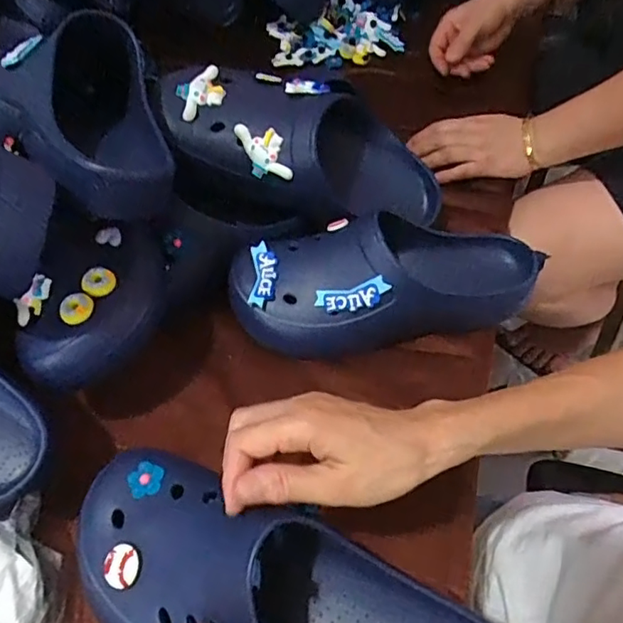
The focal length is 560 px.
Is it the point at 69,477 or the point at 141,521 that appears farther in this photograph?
the point at 69,477

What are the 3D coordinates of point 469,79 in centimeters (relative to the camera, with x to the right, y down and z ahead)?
(21.6, -31.7, 77.1)

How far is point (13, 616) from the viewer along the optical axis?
0.37 metres

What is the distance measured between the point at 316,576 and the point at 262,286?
0.23 meters

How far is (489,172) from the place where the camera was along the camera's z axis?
0.65 m

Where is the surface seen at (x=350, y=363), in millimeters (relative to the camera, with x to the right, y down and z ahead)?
(35, 47, 509)

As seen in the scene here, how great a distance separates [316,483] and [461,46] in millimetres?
645

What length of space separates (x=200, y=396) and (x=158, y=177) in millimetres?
194

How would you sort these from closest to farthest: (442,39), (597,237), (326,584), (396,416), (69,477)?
(396,416), (326,584), (69,477), (597,237), (442,39)

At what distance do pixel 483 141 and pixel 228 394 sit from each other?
15.83 inches

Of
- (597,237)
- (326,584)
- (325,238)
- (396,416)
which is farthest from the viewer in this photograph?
(597,237)

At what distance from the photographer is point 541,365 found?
1054 mm

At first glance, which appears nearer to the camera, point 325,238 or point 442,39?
point 325,238

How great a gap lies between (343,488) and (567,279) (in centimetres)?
47.3

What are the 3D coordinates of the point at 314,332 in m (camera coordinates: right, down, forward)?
(0.003, 0.018, 0.494)

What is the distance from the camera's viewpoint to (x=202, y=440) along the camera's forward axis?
0.48m

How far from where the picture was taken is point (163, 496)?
0.38 m

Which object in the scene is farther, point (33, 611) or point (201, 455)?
point (201, 455)

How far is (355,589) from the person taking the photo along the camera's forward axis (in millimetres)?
372

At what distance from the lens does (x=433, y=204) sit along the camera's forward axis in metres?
0.60

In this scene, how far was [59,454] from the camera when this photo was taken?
44.8cm

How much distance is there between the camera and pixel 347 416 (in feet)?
1.07

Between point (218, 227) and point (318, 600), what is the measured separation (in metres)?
0.32
